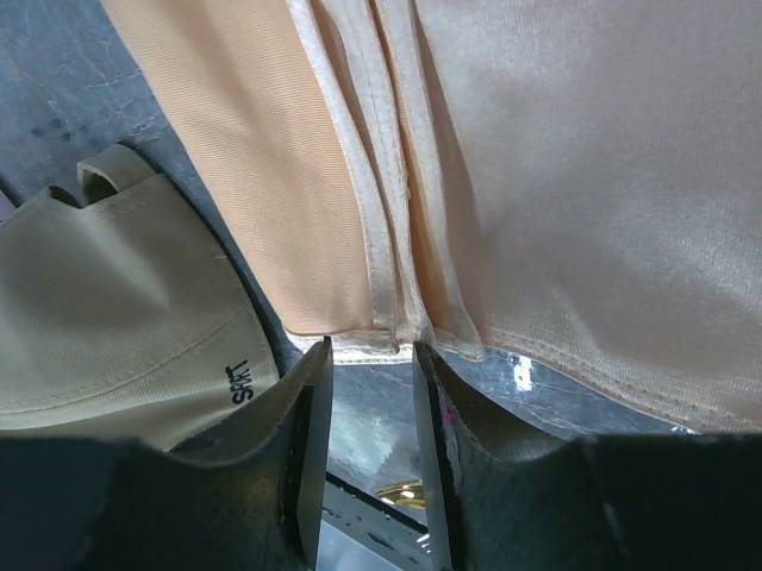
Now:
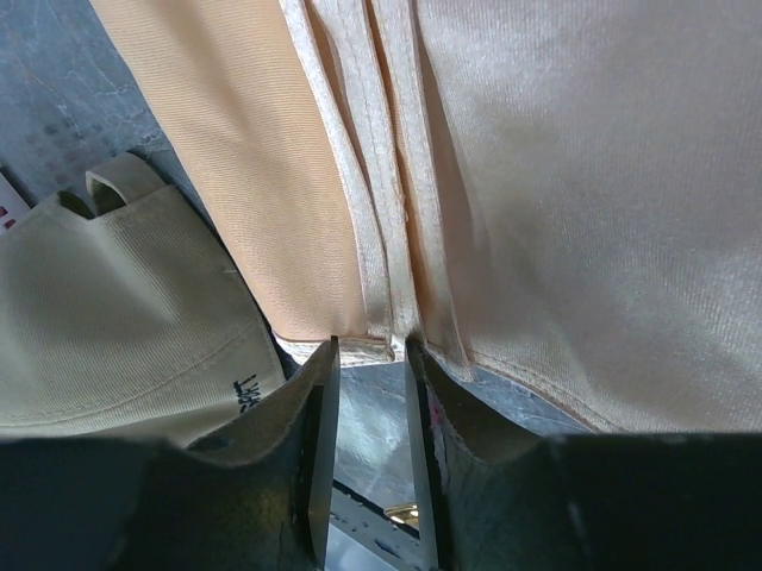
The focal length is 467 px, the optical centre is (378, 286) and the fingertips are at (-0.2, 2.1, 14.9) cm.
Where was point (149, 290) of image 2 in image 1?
[141, 276]
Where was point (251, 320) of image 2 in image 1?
[242, 305]
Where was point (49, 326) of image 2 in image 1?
[42, 313]
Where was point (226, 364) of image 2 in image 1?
[218, 349]
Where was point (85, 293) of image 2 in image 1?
[78, 280]
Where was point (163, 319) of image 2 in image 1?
[156, 304]
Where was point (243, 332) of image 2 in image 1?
[234, 317]
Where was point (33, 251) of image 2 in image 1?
[25, 242]
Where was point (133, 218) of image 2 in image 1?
[125, 205]
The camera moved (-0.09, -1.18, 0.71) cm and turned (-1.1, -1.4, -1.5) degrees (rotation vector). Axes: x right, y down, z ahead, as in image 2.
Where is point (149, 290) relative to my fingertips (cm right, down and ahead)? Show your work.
Same point in image 1: (141, 276)
Lens distortion: small
Corrected for the turn = (141, 276) rotated by (1.1, 1.4, 1.5) degrees = (155, 261)
Shift in y = 261 − 290 = -29 px
Pixels from centre = 261 − 286 = -25 px
Depth = (focal length × move down − pixels from centre × move ahead) ÷ shift = (467 × (-1.18) − (-25) × 0.71) ÷ (-29) = (-551.06 − (-17.75)) ÷ (-29) = -533.31 ÷ (-29) = 18.4 cm
Right of the camera = (x − centre x) × depth ÷ focal length = (149 − 378) × 18.4 ÷ 467 = -9.0 cm
Down from the camera = (y − centre y) × depth ÷ focal length = (290 − 286) × 18.4 ÷ 467 = 0.2 cm
From the fingertips = (right, down, depth) − fingertips = (-9.0, 0.2, 18.4) − (-0.2, 2.1, 14.9) = (-8.8, -1.9, 3.5) cm
Is that point where the fingertips would close? no
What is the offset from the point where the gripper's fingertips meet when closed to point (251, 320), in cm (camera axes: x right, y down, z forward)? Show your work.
Same point in image 1: (242, 305)
Lens distortion: small
Corrected for the turn = (242, 305) rotated by (1.1, 1.4, 1.5) degrees = (254, 293)
Shift in y = 293 − 320 = -27 px
Pixels from centre = 293 − 286 = 7 px
Depth = (focal length × move down − pixels from centre × move ahead) ÷ shift = (467 × (-1.18) − 7 × 0.71) ÷ (-27) = (-551.06 − 4.97) ÷ (-27) = -556.03 ÷ (-27) = 20.6 cm
Right of the camera = (x − centre x) × depth ÷ focal length = (251 − 378) × 20.6 ÷ 467 = -5.6 cm
Down from the camera = (y − centre y) × depth ÷ focal length = (320 − 286) × 20.6 ÷ 467 = 1.5 cm
From the fingertips = (right, down, depth) − fingertips = (-5.6, 1.5, 20.6) − (-0.2, 2.1, 14.9) = (-5.4, -0.6, 5.7) cm
Is that point where the fingertips would close? no
